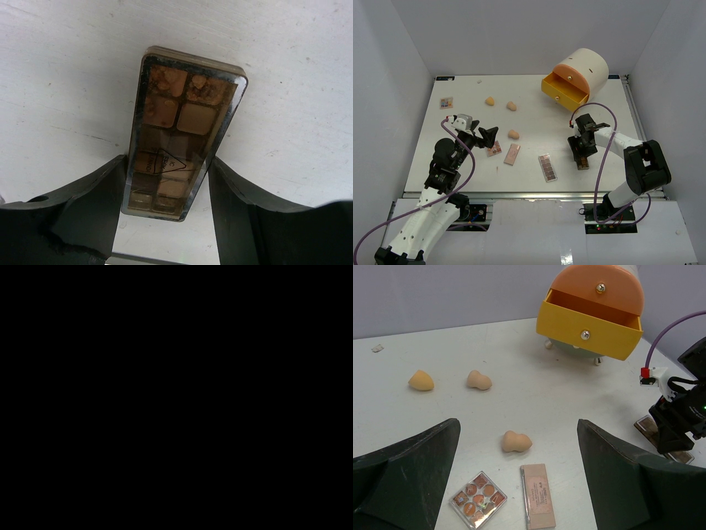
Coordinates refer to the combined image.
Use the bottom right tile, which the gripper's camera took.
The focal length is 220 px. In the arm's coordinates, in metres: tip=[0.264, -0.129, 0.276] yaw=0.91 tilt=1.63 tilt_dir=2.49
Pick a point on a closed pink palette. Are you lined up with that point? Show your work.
Closed pink palette: at (537, 495)
Where the gripper would land if lowered vertically: (494, 520)
Error right in the image ≈ 0.068 m
Error up in the image ≈ 0.039 m
Image right, in the arm's axes = (cos(yaw), sin(yaw)) = (cos(0.91), sin(0.91)) = (0.614, 0.790)
Image up, in the arm's axes = (-sin(yaw), cos(yaw)) = (-0.790, 0.614)
Move = error right × image right + error up × image up = 0.068 × (0.614, 0.790) + 0.039 × (-0.790, 0.614) = (0.011, 0.078) m
Goal = tip + move = (0.264, -0.129) + (0.011, 0.078) = (0.275, -0.051) m
Distance to move = √(0.011² + 0.078²) = 0.079 m
Lined up (within 0.02 m)? 0.079 ≥ 0.02, so no
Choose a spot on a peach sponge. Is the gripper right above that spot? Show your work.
Peach sponge: at (516, 441)
Where the gripper would land if lowered vertically: (494, 520)
Error right in the image ≈ 0.026 m
Error up in the image ≈ 0.125 m
Image right, in the arm's axes = (cos(yaw), sin(yaw)) = (cos(0.91), sin(0.91)) = (0.614, 0.790)
Image up, in the arm's axes = (-sin(yaw), cos(yaw)) = (-0.790, 0.614)
Move = error right × image right + error up × image up = 0.026 × (0.614, 0.790) + 0.125 × (-0.790, 0.614) = (-0.083, 0.097) m
Goal = tip + move = (0.264, -0.129) + (-0.083, 0.097) = (0.181, -0.032) m
Distance to move = √((-0.083)² + 0.097²) = 0.128 m
Lined up (within 0.02 m)? 0.128 ≥ 0.02, so no
